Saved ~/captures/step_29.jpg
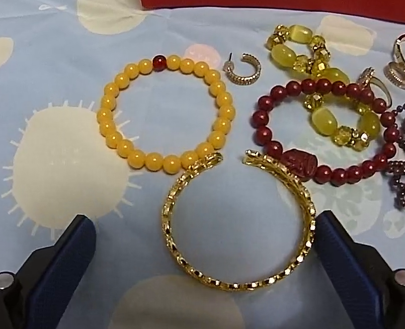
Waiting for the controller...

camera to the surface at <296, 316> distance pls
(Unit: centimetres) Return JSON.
{"result_cm": 10.4}
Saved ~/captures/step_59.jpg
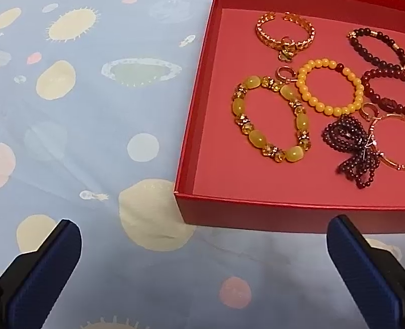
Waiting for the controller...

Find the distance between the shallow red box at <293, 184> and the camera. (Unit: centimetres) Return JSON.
{"result_cm": 20.3}
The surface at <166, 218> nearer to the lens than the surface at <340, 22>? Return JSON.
{"result": true}
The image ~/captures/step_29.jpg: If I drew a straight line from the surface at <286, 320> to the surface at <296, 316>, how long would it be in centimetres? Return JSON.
{"result_cm": 0.4}
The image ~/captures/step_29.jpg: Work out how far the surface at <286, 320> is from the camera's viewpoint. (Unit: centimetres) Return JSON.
{"result_cm": 10.4}
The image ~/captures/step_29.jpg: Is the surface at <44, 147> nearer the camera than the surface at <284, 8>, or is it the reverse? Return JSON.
{"result": "surface at <44, 147>"}
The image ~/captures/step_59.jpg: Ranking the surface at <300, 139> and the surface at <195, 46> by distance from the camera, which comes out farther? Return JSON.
{"result": "surface at <195, 46>"}
